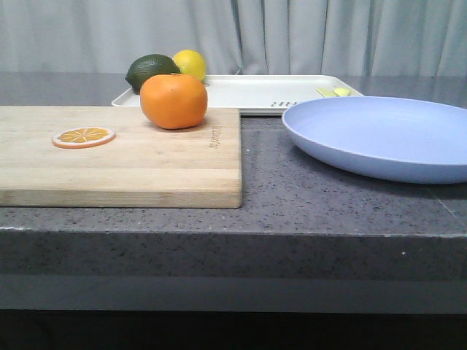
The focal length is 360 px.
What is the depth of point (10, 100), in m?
0.876
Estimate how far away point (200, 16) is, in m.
0.832
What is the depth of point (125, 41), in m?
0.829
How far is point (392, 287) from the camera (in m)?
0.286
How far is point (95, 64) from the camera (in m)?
0.842
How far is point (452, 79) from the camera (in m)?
0.827
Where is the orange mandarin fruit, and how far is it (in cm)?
(167, 100), 36.7 cm
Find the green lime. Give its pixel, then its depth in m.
(145, 66), 0.588 m
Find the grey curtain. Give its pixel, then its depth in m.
(231, 37), 0.794 m
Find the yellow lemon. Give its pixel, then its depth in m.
(189, 62), 0.644 m
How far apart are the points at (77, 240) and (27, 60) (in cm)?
75.7
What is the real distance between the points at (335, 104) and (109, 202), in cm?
32.0
